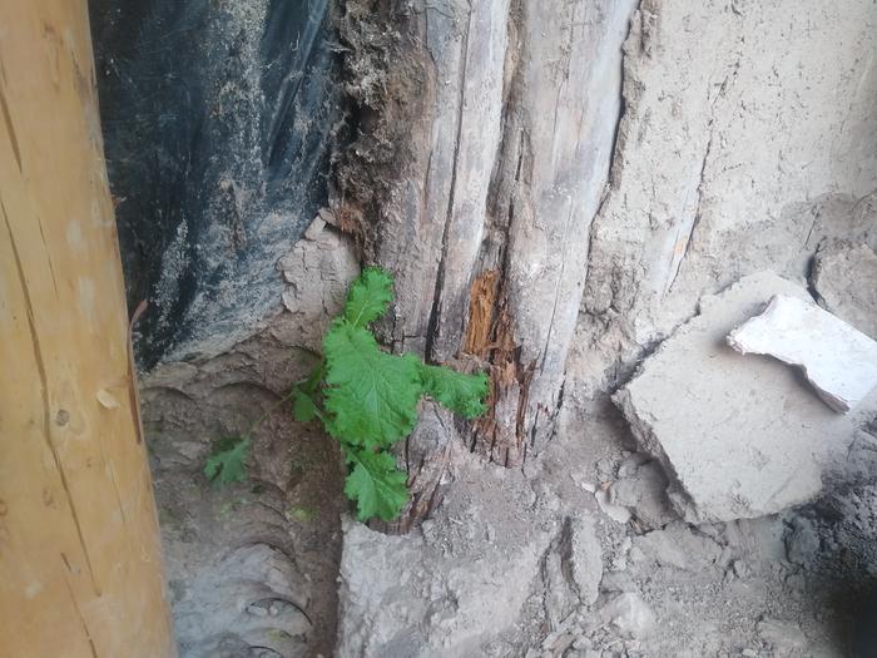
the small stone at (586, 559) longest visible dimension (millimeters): 78
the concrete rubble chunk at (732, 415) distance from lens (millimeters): 967
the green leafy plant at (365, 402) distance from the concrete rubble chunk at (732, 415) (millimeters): 342
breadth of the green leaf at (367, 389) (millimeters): 82
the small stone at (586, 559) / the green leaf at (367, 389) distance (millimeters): 267
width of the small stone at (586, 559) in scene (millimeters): 27
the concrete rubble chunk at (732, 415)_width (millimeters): 204
